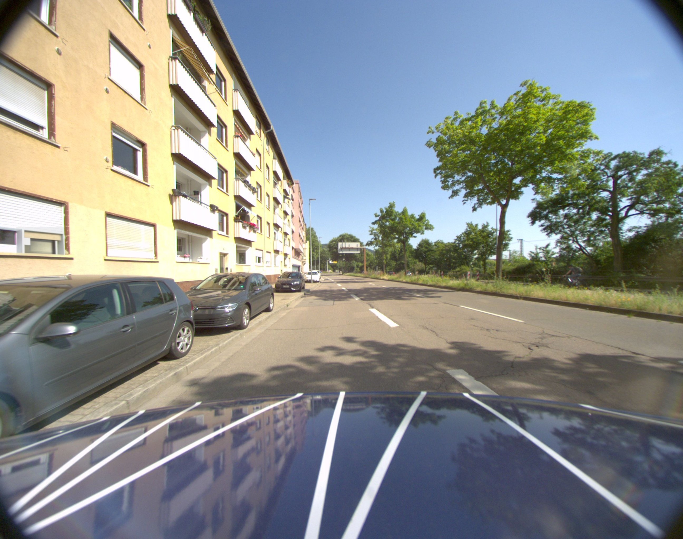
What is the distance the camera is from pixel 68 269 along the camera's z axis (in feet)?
20.3

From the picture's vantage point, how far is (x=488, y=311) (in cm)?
848

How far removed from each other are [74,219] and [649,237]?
3178cm

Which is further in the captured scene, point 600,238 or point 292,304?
point 600,238

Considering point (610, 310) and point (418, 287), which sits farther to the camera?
point (418, 287)

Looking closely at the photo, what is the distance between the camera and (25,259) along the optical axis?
5428 mm

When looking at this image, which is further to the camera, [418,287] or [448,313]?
[418,287]

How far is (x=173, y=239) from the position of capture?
9971 millimetres

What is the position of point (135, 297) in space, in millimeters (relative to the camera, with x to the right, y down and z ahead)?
(-2991, 366, 3454)

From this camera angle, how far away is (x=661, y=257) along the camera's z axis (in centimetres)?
1884

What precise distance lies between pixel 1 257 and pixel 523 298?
15.8 meters

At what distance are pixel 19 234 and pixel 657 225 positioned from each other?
105ft

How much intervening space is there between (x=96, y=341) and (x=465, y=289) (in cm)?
1583

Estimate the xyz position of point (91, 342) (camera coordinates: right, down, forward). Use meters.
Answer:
(-2.72, 0.77, 2.59)

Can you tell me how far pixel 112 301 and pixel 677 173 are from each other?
29321mm

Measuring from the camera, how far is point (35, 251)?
5.87 metres

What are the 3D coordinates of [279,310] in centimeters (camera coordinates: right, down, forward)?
(-263, 158, 999)

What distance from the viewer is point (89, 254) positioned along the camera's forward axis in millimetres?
6666

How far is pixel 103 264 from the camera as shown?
7026 millimetres

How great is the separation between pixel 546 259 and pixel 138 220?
124 feet

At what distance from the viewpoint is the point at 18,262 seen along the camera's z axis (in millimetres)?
5180

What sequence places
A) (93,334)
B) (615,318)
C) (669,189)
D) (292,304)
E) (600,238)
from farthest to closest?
(600,238)
(669,189)
(292,304)
(615,318)
(93,334)

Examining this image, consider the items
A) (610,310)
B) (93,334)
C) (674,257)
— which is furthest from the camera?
(674,257)
